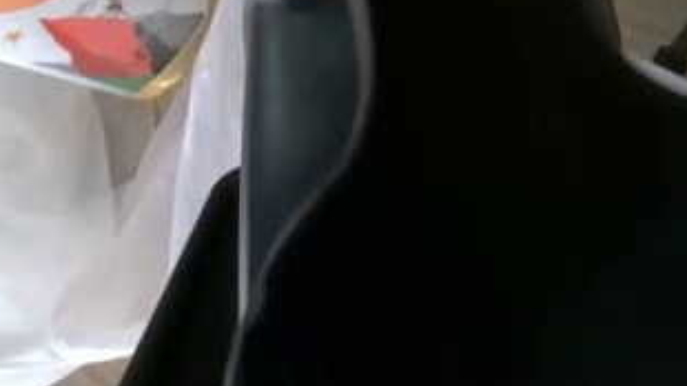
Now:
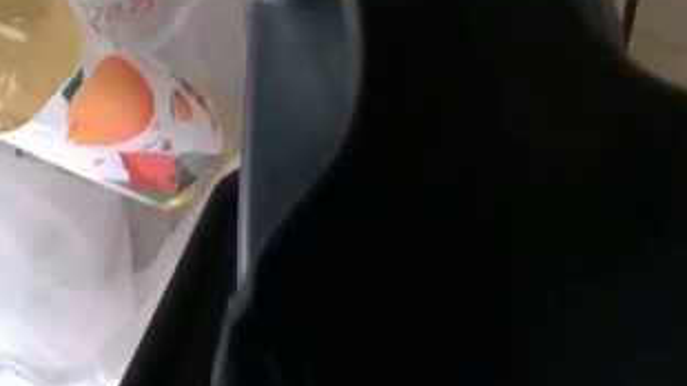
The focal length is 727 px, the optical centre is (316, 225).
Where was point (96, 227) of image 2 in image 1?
[62, 130]
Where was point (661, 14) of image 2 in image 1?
out of view
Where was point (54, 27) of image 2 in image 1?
out of view
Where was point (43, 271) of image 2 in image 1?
out of view
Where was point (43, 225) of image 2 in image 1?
out of view
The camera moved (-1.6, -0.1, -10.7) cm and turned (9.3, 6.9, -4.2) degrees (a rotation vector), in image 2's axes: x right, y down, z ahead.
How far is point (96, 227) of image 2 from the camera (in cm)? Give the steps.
In image 1: (62, 130)
Lens distortion: small
Corrected for the turn = (62, 130) rotated by (-9.3, -6.9, 4.2) degrees = (-34, 224)
Parallax in x = -34 - 96 = -130 px
Pixels from centre = -34 - 316 = -350 px
Depth = (focal length * move right - pixels from centre * move ahead) / parallax = (727 * (-1.6) - (-350) * (-10.7)) / (-130) = (-1163.2 - 3745) / (-130) = -4908.2 / (-130) = 37.8 cm
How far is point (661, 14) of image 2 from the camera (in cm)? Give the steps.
In image 1: out of view, so can't triangulate
Depth: about 31.8 cm
